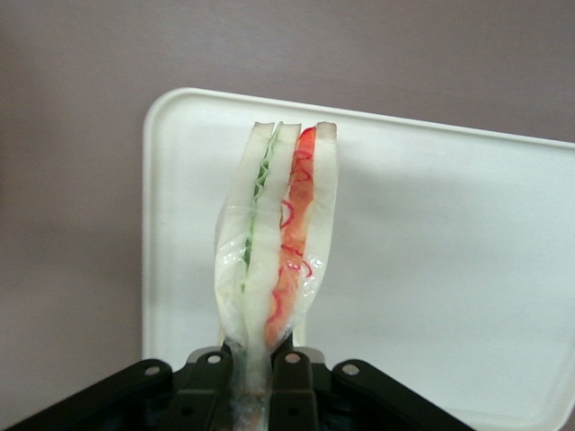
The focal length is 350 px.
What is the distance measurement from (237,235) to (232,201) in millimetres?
17

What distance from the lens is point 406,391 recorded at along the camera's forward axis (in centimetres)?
9.9

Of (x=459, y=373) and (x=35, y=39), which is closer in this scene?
(x=35, y=39)

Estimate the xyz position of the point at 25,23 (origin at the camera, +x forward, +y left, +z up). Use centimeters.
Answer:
(23.3, 17.7, 13.2)

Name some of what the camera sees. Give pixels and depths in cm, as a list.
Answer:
- sandwich (274, 242): 14.1 cm

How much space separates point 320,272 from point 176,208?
0.543 ft

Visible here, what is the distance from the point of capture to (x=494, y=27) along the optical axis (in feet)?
0.740

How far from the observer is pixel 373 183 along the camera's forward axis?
0.258 meters

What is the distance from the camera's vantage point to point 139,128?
252 mm

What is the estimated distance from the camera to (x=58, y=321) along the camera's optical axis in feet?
0.997

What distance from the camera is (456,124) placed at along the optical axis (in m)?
0.244

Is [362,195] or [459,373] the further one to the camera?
[459,373]

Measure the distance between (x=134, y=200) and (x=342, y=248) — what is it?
0.166m

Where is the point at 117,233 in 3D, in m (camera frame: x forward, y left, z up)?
(0.277, 0.138, -0.011)

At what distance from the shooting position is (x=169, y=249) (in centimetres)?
27.8

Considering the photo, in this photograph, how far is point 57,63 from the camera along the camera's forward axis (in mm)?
240

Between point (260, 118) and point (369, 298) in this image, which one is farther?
point (369, 298)

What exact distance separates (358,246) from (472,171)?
0.328ft
